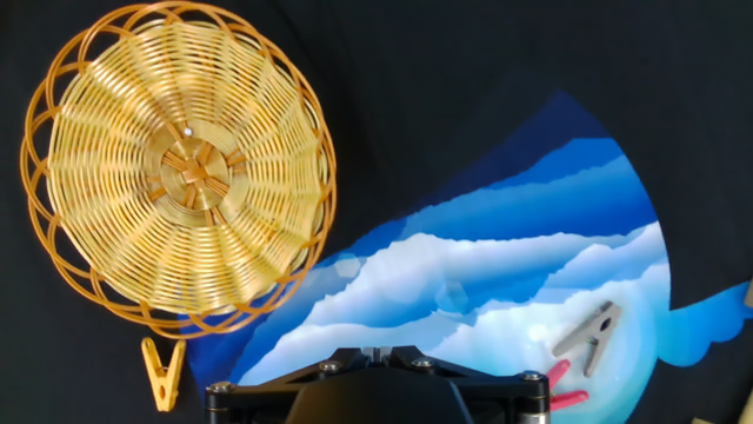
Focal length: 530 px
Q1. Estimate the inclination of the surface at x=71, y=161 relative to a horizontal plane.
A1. around 42 degrees

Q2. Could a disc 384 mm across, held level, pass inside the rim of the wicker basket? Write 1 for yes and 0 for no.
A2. 0

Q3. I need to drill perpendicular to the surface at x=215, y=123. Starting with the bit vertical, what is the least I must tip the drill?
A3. around 4 degrees

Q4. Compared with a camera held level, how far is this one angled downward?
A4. around 83 degrees

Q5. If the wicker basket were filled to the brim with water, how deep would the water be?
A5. around 34 mm

